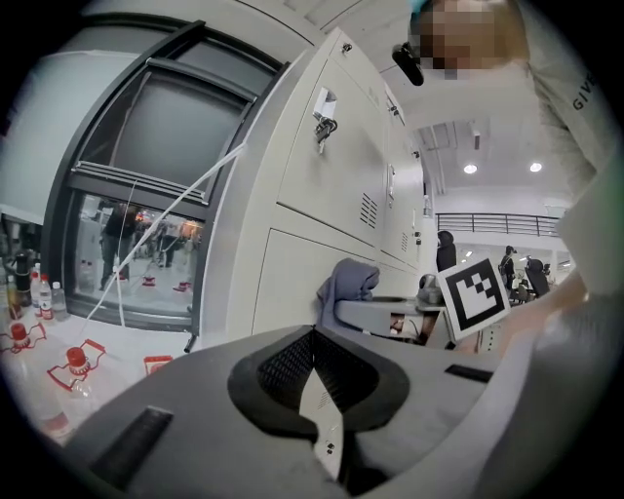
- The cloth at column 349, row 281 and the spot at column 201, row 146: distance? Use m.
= 1.039
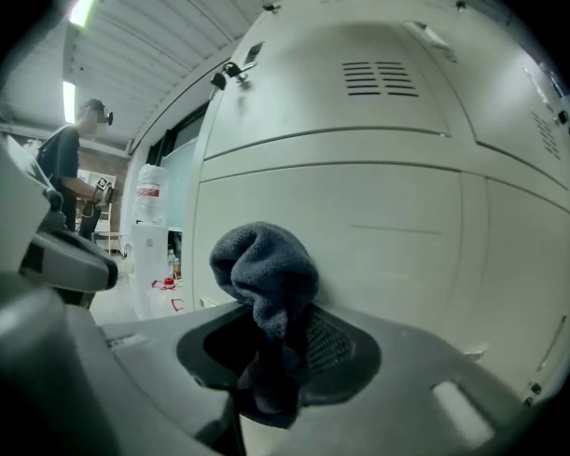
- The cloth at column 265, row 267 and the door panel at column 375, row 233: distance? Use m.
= 0.075
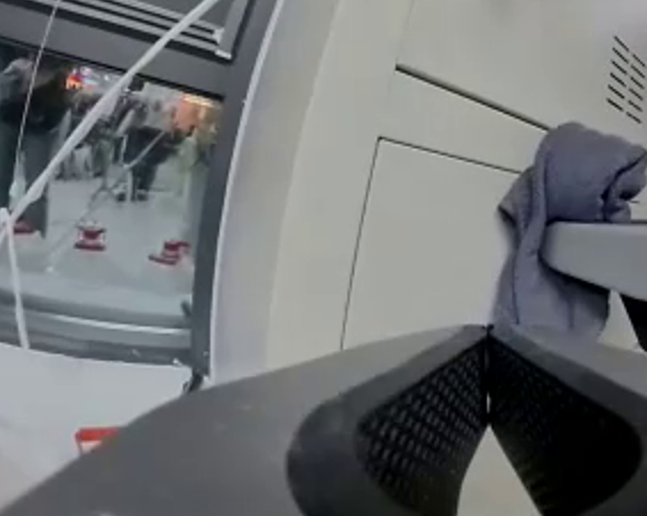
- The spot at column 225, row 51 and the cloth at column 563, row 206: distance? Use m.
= 0.785
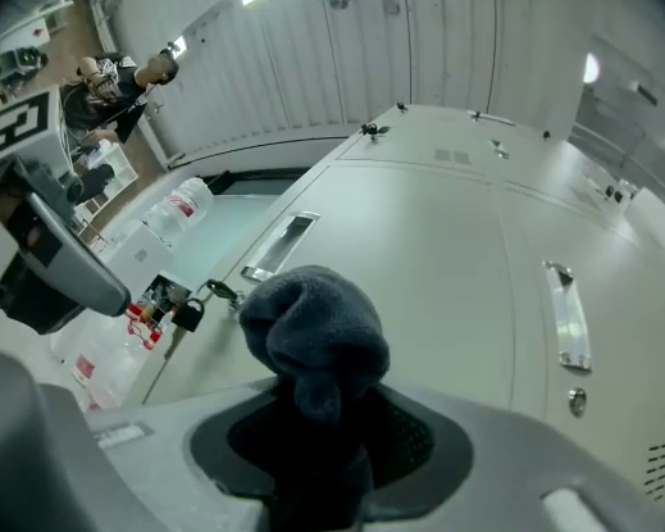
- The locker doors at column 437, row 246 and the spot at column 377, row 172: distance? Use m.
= 0.176
